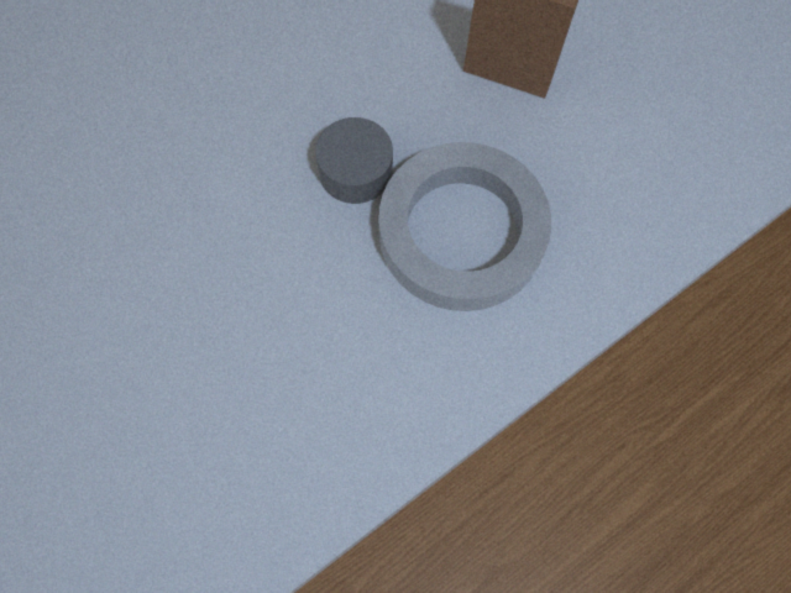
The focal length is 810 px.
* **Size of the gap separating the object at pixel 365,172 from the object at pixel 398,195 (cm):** 0.5 centimetres
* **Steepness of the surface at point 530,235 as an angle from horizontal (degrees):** 0°
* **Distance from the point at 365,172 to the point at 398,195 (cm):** 2.7 centimetres
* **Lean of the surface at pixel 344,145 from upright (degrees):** 90°
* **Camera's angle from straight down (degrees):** 20°
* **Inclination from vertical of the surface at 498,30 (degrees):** 0°
